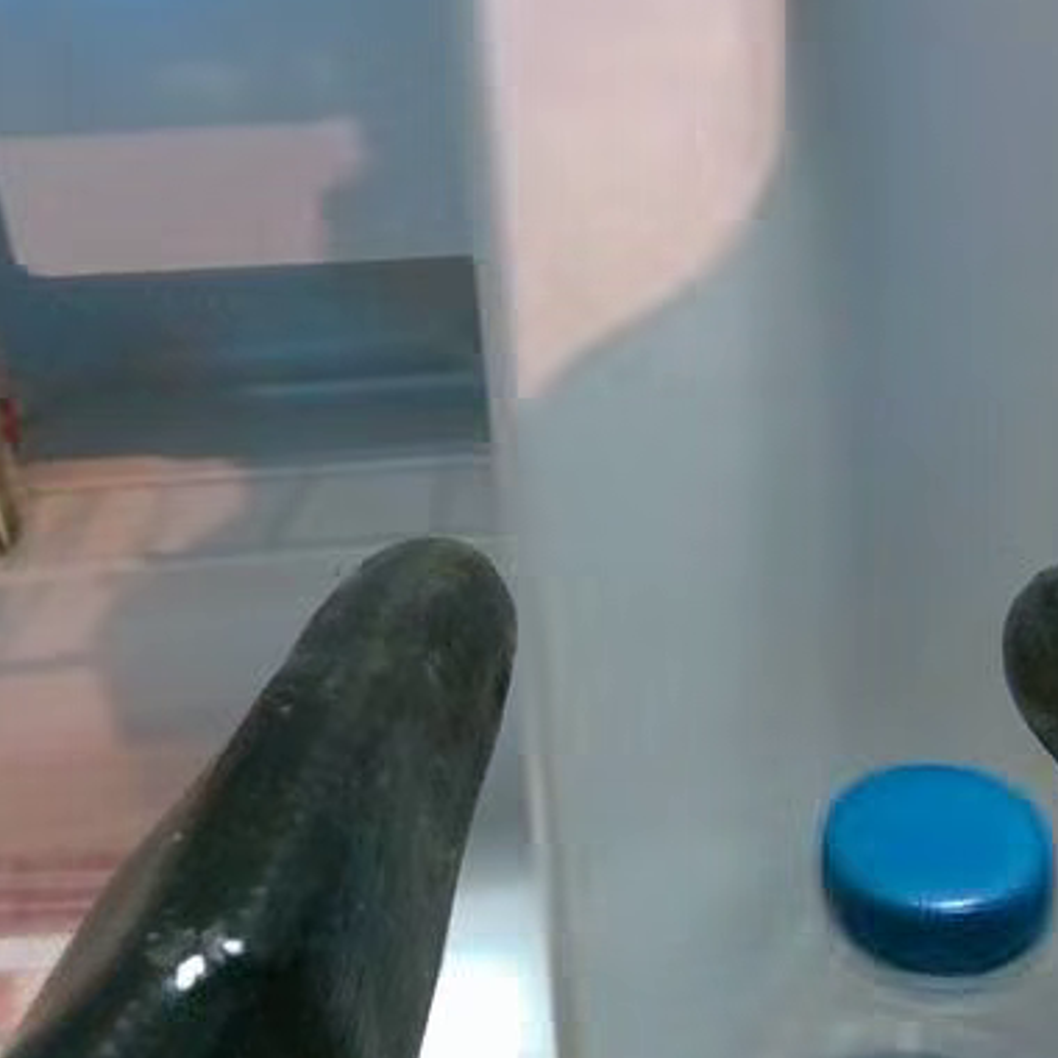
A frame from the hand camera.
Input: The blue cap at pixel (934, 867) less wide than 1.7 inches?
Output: yes
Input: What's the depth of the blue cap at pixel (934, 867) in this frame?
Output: 12.6 centimetres
